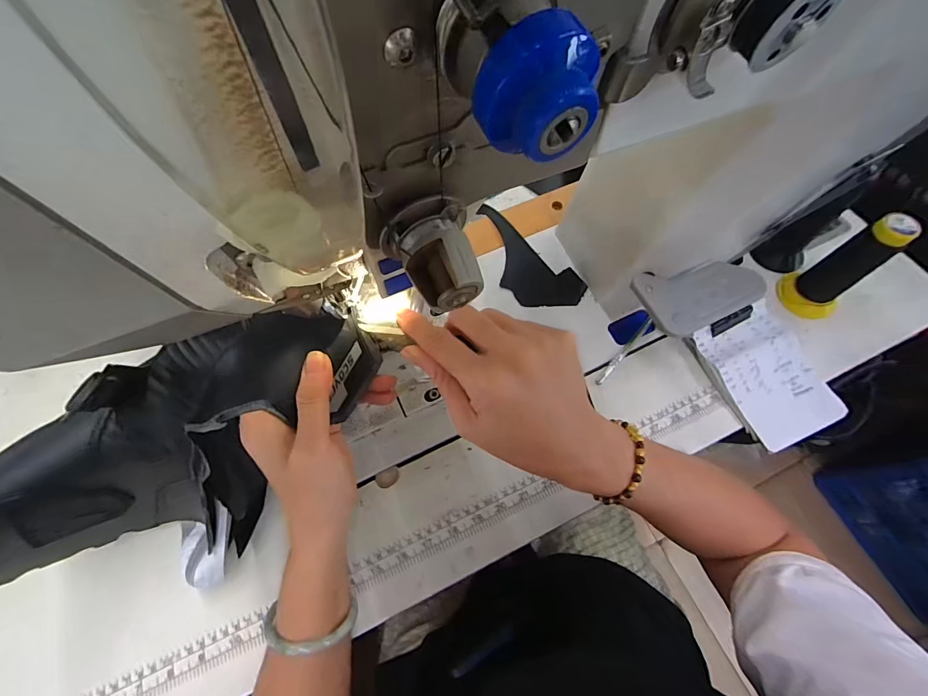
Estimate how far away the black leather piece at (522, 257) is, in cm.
47.8
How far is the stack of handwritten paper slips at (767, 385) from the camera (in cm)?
42.6
